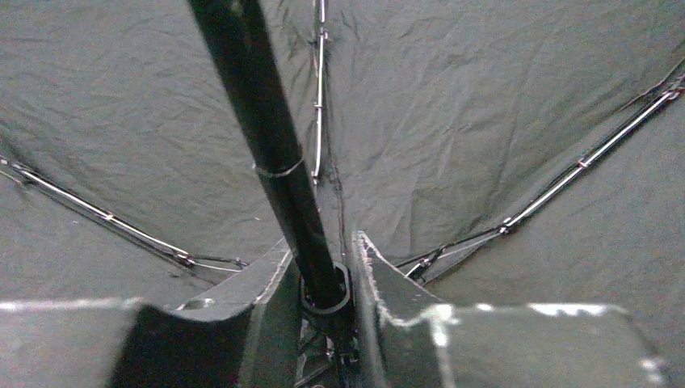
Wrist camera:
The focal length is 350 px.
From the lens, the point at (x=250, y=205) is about 15 inches away.
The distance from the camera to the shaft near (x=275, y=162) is 3 inches.
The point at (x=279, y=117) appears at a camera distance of 3 inches.
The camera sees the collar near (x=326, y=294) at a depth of 5 inches.
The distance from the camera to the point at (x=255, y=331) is 3 inches.
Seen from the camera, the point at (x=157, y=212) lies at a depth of 15 inches.
